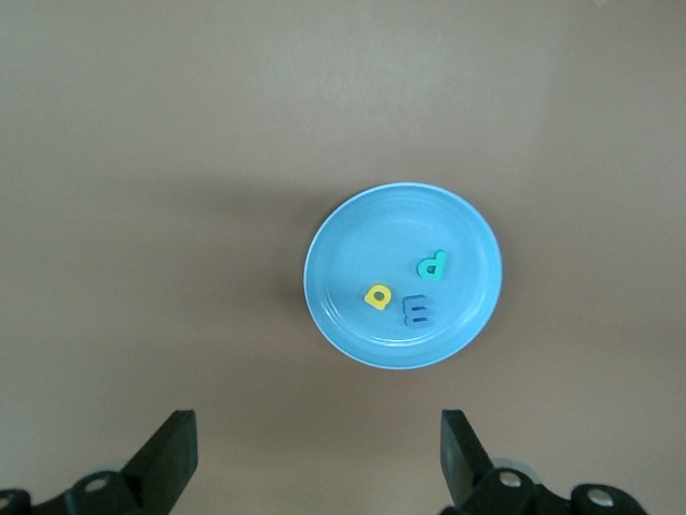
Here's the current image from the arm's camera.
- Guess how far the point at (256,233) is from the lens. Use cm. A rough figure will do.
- Relative to the camera, the point at (256,233) sits at a depth of 42 cm.
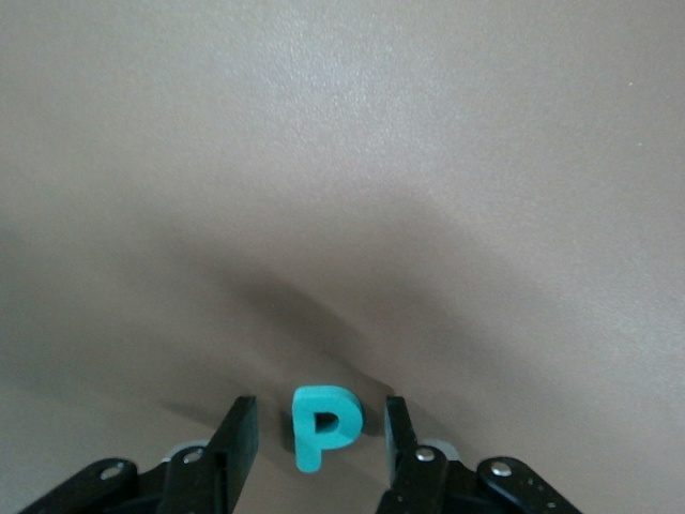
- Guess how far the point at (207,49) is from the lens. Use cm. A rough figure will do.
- Relative to the camera, the point at (207,49) sits at a depth of 13 cm.
